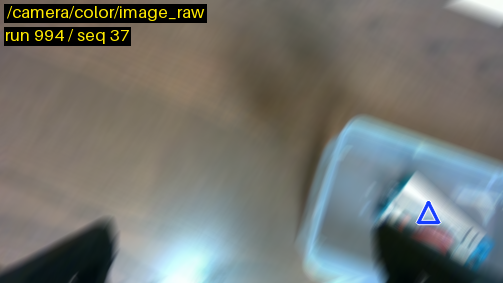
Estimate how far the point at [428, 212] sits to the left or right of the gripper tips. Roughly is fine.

right by 25 centimetres

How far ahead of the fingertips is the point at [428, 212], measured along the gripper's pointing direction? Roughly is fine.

21 centimetres

